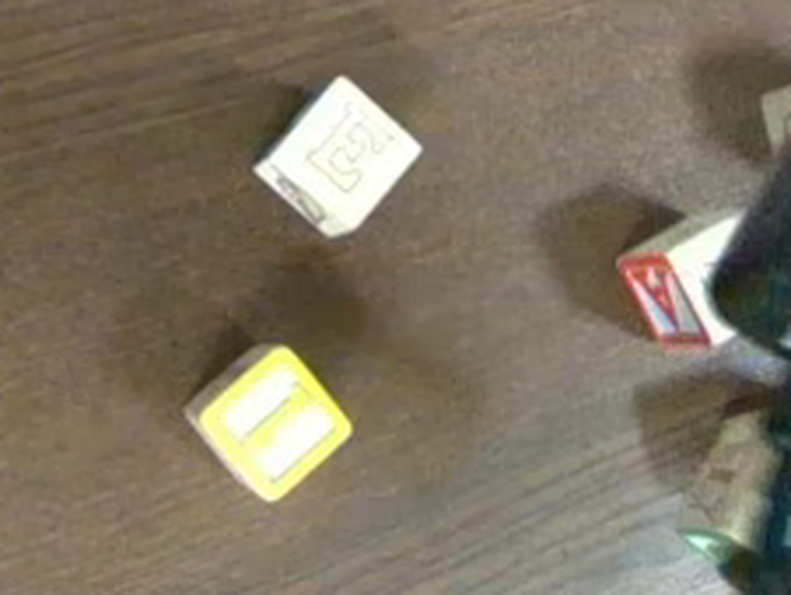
how wide would u say the yellow-bordered block at pixel x=271, y=418 is
(1) 0.032 m (2) 0.016 m
Answer: 1
Work out how far the yellow-bordered block at pixel x=271, y=418 is from the camera's viewpoint.
(1) 0.202 m (2) 0.293 m (3) 0.423 m
Answer: 2
